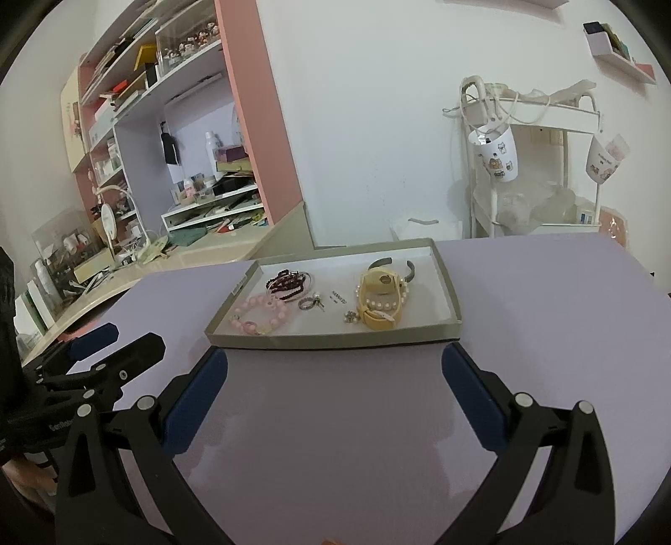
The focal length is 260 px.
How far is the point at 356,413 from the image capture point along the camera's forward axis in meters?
0.196

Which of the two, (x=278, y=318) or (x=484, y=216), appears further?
(x=484, y=216)

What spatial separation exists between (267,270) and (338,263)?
0.128 m

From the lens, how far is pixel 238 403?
22.0 centimetres

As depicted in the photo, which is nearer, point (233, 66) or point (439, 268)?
point (439, 268)

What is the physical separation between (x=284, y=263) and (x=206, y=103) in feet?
2.602

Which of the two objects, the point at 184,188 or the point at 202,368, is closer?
the point at 202,368

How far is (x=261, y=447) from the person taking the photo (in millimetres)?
178

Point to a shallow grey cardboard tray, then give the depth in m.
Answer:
(335, 338), 0.252 m

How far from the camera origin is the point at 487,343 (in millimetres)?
221

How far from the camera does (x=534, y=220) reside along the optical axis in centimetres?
43.7

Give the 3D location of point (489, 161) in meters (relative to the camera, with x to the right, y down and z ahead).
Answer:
(0.304, -0.219, 0.410)

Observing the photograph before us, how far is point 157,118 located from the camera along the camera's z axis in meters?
0.779

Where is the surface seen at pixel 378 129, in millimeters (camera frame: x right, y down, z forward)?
(139, -452, 721)

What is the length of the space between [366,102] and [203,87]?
617 millimetres

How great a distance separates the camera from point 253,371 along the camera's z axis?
0.257m

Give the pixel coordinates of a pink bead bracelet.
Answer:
(260,315)

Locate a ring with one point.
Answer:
[308, 303]

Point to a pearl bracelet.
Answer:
[379,300]

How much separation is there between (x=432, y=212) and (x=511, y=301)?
2.066 ft

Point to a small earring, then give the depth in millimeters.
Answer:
(350, 317), 301 millimeters

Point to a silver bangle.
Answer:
[289, 283]

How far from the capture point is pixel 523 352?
0.197 meters
